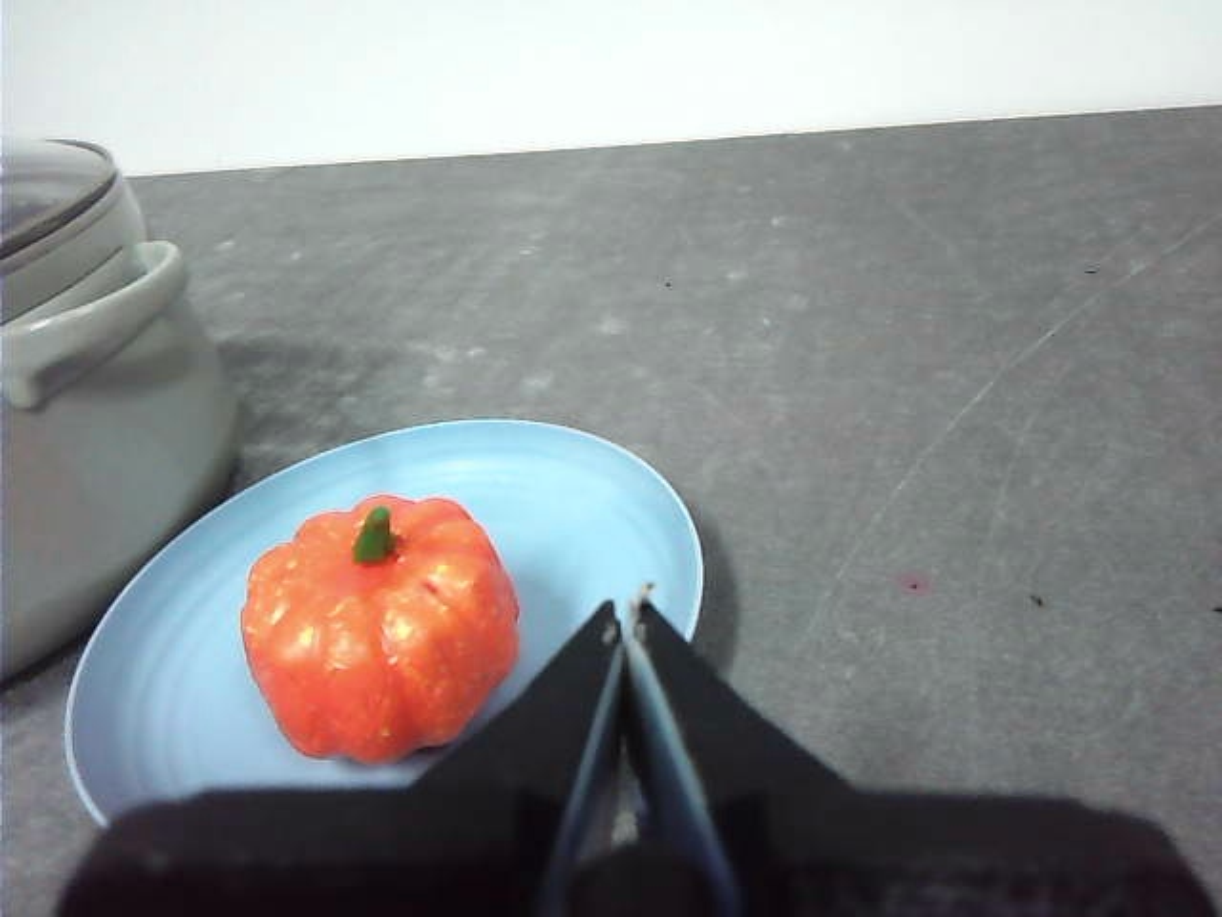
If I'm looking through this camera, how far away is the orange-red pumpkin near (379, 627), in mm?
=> 227 mm
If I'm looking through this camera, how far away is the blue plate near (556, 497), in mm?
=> 340 mm
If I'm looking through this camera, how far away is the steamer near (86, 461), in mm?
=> 283 mm
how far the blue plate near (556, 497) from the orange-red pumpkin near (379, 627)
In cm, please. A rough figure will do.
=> 12 cm
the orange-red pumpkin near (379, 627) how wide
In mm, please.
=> 73 mm
